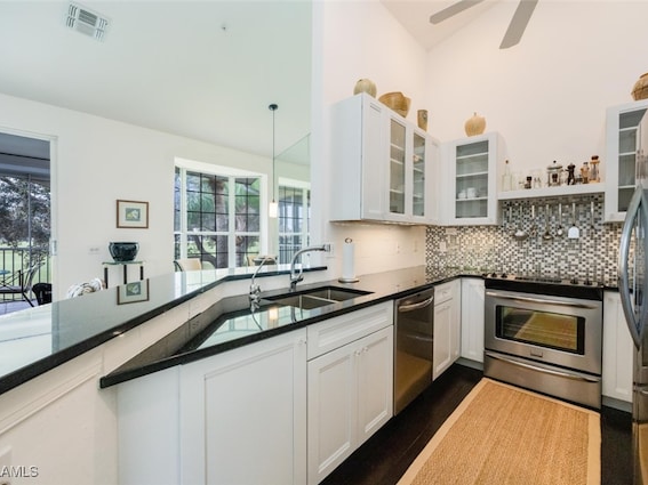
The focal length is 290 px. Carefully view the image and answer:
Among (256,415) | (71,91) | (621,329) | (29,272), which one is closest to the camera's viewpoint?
(256,415)

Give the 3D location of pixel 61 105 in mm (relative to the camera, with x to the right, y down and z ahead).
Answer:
(-3356, -1751, 3717)

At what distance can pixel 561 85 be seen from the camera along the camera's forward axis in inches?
113

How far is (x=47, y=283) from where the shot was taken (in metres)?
3.94

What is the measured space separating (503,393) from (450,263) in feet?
4.89

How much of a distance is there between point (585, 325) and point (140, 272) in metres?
5.32

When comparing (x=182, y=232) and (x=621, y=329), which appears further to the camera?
(x=182, y=232)

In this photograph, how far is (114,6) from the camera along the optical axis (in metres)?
2.36

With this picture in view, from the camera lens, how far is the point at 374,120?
7.46 feet

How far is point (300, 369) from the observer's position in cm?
131

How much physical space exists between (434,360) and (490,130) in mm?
2584

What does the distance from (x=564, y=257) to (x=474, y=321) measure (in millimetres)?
1046

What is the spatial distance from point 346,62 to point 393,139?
804 mm

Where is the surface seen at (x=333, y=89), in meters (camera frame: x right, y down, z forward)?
(0.08, -1.27, 2.41)

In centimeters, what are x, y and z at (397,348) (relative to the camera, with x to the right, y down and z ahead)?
(48, 70, 190)

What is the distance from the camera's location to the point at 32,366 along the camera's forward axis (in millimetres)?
578

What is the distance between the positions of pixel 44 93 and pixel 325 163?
143 inches

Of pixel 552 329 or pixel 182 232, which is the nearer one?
pixel 552 329

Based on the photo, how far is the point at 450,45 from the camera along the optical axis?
3.57 meters

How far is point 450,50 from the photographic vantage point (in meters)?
3.56

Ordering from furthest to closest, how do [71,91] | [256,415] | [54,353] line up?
1. [71,91]
2. [256,415]
3. [54,353]

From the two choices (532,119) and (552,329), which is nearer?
(552,329)

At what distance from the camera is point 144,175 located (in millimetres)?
4562
